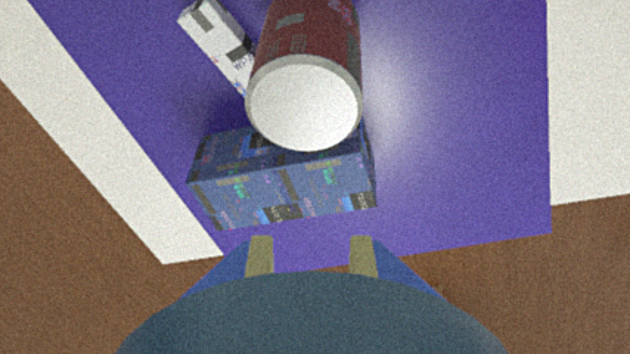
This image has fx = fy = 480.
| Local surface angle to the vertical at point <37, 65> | 90 degrees |
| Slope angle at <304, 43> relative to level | 90 degrees |
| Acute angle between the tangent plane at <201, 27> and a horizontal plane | 0 degrees |
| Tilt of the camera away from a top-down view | 45 degrees |
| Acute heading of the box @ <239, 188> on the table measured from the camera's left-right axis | 16 degrees |
